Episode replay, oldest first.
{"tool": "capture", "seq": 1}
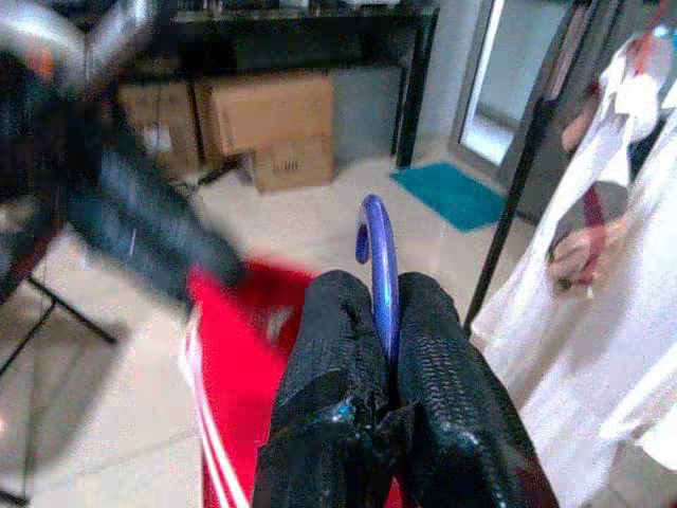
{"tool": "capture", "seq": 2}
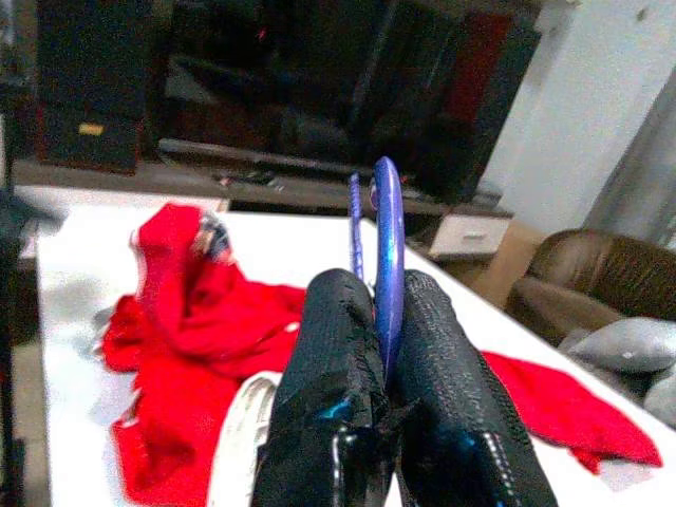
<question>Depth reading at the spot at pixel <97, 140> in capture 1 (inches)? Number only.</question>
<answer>5.5</answer>
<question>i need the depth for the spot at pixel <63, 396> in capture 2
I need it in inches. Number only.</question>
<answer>13.7</answer>
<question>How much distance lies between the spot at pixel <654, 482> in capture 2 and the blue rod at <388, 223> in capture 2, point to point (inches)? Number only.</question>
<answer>21.9</answer>
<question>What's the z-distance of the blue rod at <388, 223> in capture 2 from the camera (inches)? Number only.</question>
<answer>3.4</answer>
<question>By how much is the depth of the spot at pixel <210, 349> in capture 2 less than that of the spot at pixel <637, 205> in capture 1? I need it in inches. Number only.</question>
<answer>4.9</answer>
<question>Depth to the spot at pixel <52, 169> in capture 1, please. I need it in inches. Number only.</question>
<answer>5.4</answer>
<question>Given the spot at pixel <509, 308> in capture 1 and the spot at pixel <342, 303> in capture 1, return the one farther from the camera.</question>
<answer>spot at pixel <509, 308> in capture 1</answer>
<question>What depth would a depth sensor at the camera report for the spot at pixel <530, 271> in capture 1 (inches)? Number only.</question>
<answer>25.9</answer>
